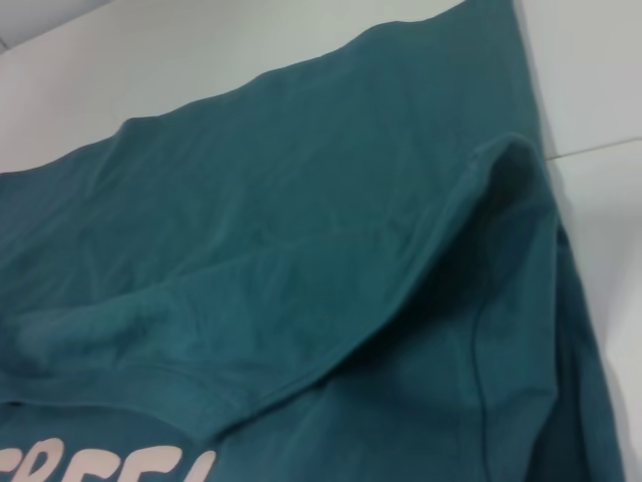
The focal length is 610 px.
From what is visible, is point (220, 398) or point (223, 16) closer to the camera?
point (220, 398)

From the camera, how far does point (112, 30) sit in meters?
0.847

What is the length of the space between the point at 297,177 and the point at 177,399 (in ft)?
0.548

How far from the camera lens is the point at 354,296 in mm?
310

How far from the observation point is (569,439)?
220 millimetres

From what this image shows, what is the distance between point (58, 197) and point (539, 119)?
0.420 meters

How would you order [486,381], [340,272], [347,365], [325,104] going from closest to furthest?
[486,381], [347,365], [340,272], [325,104]

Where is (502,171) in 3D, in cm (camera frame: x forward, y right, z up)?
(29.6, 8.5, 3.5)

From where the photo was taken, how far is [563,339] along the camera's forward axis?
0.804 feet

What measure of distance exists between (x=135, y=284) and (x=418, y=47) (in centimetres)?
26.5

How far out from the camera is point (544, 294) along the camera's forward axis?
25.7 centimetres

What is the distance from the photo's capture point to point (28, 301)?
17.92 inches

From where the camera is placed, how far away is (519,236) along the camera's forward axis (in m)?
0.283

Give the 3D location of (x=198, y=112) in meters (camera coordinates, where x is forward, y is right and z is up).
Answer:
(0.545, -0.115, 0.116)

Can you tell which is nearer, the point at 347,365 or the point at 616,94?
the point at 347,365

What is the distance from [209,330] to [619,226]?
215mm

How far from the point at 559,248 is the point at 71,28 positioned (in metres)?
0.912

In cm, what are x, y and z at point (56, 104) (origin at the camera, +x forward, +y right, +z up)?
(74.0, -32.6, 16.7)

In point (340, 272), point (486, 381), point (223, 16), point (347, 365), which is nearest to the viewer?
point (486, 381)

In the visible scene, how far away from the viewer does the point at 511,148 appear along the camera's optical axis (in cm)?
29.5

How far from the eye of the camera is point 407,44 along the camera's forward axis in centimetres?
46.4

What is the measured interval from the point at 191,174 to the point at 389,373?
0.889 ft
